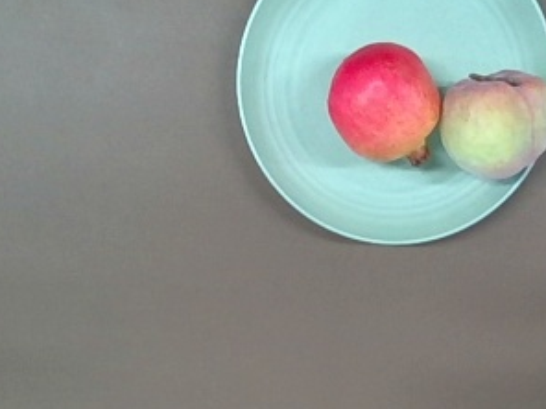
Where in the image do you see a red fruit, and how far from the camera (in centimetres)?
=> (380,104), 46.7 cm
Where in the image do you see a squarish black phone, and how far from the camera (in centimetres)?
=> No squarish black phone visible.
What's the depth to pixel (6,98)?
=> 56.7 cm.
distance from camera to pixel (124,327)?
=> 57.3 cm.
